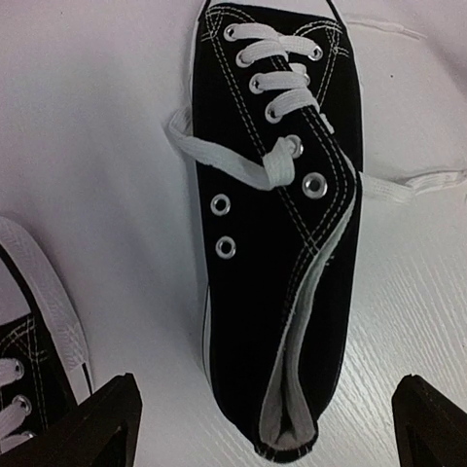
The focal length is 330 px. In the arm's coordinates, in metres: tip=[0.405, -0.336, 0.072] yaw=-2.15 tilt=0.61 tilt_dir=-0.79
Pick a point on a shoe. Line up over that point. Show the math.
Shoe: pixel (29, 374)
Going straight down, the gripper lands at: (264, 378)
Gap right in the image ≈ -0.104 m
Gap up in the image ≈ -0.011 m
Image right, in the arm's axes = (cos(yaw), sin(yaw)) = (cos(-2.15), sin(-2.15)) = (-0.547, -0.837)
Image up, in the arm's axes = (-sin(yaw), cos(yaw)) = (0.837, -0.547)
Move = gap right × image right + gap up × image up = -0.104 × (-0.547, -0.837) + (-0.011) × (0.837, -0.547) = (0.048, 0.093) m
Target = tip + move = (0.405, -0.336) + (0.048, 0.093) = (0.453, -0.243) m
Distance to move = √(0.048² + 0.093²) = 0.105 m
Lined up before the move (within 0.02 m)? 0.105 ≥ 0.02, so no
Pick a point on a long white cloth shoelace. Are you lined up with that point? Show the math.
Long white cloth shoelace: pixel (1, 372)
Going straight down, the gripper lands at: (264, 378)
Gap right in the image ≈ -0.113 m
Gap up in the image ≈ -0.008 m
Image right, in the arm's axes = (cos(yaw), sin(yaw)) = (cos(-2.15), sin(-2.15)) = (-0.547, -0.837)
Image up, in the arm's axes = (-sin(yaw), cos(yaw)) = (0.837, -0.547)
Move = gap right × image right + gap up × image up = -0.113 × (-0.547, -0.837) + (-0.008) × (0.837, -0.547) = (0.055, 0.099) m
Target = tip + move = (0.405, -0.336) + (0.055, 0.099) = (0.460, -0.237) m
Distance to move = √(0.055² + 0.099²) = 0.113 m
Lined up (within 0.02 m)? 0.113 ≥ 0.02, so no
